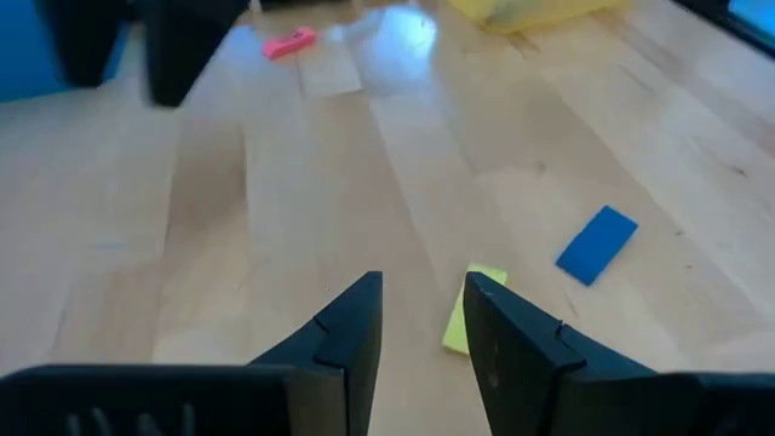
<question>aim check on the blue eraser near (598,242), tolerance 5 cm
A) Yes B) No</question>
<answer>B)</answer>
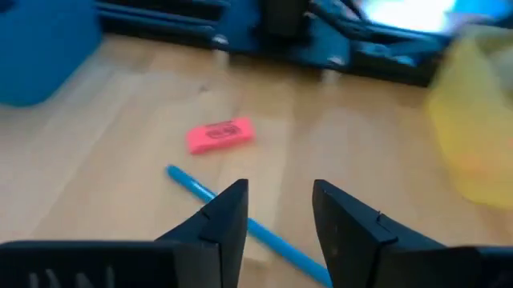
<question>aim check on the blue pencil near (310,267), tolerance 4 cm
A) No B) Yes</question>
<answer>A)</answer>
